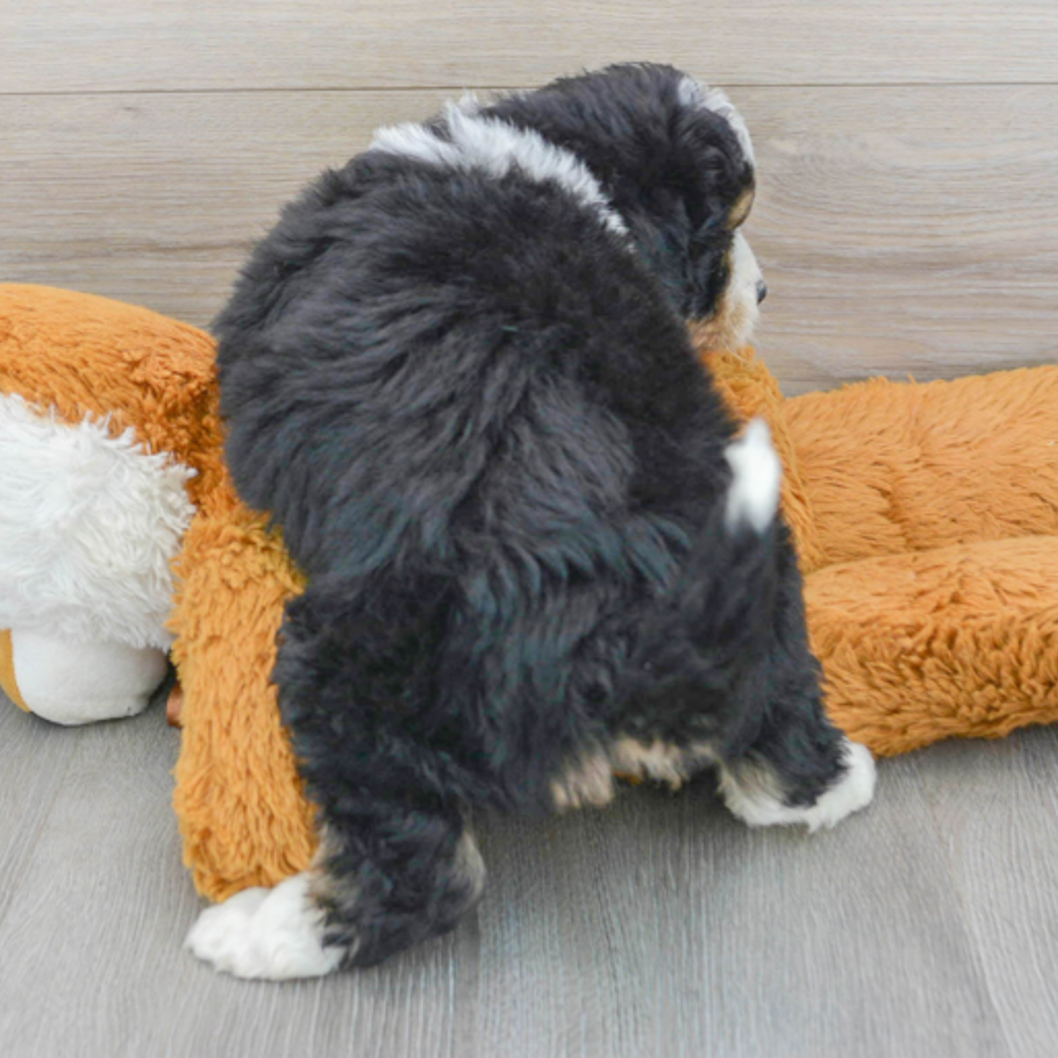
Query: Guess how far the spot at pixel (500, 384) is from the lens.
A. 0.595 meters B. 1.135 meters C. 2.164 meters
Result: A
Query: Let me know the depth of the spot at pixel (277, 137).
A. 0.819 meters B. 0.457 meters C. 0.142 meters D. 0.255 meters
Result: A
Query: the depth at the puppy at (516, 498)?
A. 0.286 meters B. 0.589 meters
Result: B
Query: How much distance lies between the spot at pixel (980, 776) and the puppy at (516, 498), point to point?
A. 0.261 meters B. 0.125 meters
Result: A
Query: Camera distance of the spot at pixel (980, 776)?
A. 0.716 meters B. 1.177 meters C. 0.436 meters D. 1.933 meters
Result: A
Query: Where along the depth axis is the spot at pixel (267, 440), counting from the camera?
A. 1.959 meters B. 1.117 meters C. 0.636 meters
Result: C
